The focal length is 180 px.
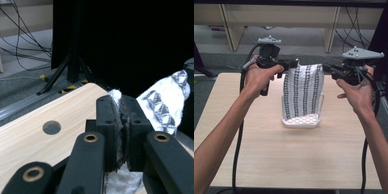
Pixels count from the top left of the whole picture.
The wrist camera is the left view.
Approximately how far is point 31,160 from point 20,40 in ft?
6.735

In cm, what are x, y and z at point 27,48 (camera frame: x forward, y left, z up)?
(201.4, 78.7, 54.8)

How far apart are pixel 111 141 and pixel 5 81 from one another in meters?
1.689

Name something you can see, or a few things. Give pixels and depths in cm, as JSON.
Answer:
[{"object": "cloth", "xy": [166, 103], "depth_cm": 13.2}]

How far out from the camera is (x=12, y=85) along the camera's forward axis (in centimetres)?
152.7

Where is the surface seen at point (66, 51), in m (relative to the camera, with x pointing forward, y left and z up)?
(1.489, 0.255, 0.386)

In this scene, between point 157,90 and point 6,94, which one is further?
point 6,94

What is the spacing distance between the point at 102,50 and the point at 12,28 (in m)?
0.791

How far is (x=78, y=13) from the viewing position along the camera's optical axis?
123.7 cm

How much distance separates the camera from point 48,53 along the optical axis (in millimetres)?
2007

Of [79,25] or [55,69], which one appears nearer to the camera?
[79,25]

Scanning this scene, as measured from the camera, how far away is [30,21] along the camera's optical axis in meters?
1.533

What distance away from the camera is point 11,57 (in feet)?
6.034

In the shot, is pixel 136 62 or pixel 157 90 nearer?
pixel 157 90

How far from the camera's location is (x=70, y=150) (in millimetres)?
441

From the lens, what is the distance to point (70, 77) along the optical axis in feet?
5.323

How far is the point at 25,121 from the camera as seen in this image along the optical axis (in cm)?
48.7

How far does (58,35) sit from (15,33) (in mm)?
431
